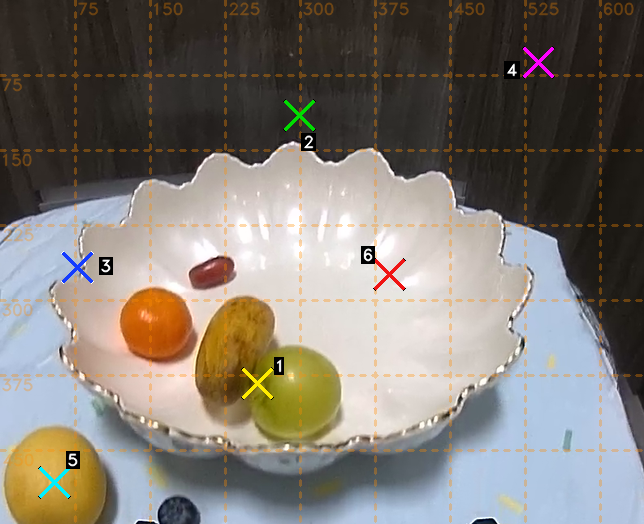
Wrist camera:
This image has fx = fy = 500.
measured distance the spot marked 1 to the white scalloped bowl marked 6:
6.1 inches.
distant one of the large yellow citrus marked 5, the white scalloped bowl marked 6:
The white scalloped bowl.
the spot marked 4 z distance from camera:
20.3 inches.
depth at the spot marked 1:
9.7 inches.
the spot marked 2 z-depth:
22.9 inches.
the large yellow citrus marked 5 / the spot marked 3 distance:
9.5 inches.
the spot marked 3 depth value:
15.5 inches.
